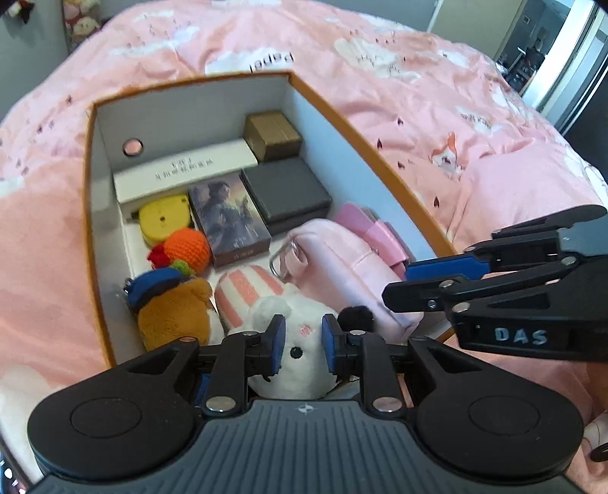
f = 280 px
Question: Check: the spot at pixel x=214, y=454 nearer than 0.1 m to camera?
Answer: yep

Question: depth from camera for the spot at pixel x=144, y=246
Answer in metres.
Answer: 0.242 m

Question: Is the distance from the camera to the spot at pixel x=241, y=345 greater than the distance to the spot at pixel x=128, y=141?
Answer: nope

Question: does the spot at pixel x=452, y=53 sit closer to the lens than the spot at pixel x=435, y=117 does
Answer: nope

Question: Need depth of the spot at pixel x=233, y=186 from the camera. Answer in metres.
Answer: 0.280 m

Question: how far is it the spot at pixel x=144, y=246 to the spot at pixel x=435, y=117
Answer in metres.
Answer: 0.518 m

Question: How far do you reckon the spot at pixel x=214, y=454 is from the spot at pixel x=452, y=53 (metres)?
Answer: 1.326 m

Question: What's the as-the-crow-flies distance from the spot at pixel x=128, y=141 to the spot at pixel x=241, y=345 (metres)?
Answer: 0.268 m

